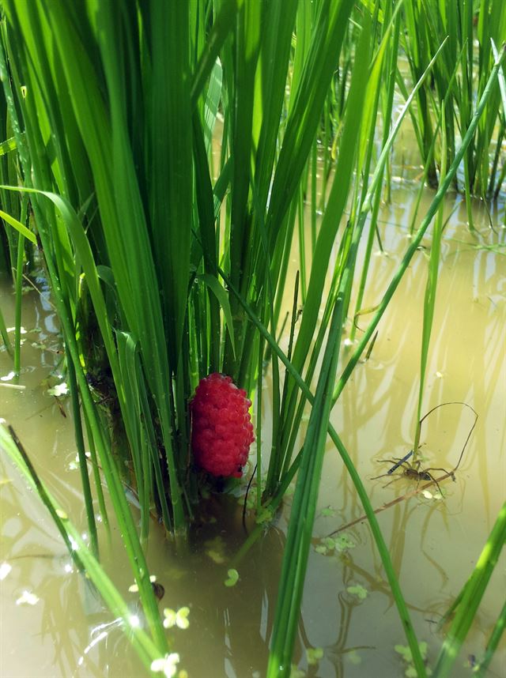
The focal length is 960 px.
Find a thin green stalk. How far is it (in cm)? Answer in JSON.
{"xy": [429, 292], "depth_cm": 46.8}
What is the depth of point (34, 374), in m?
0.57
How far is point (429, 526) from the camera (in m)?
0.49
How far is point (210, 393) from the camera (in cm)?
44.0
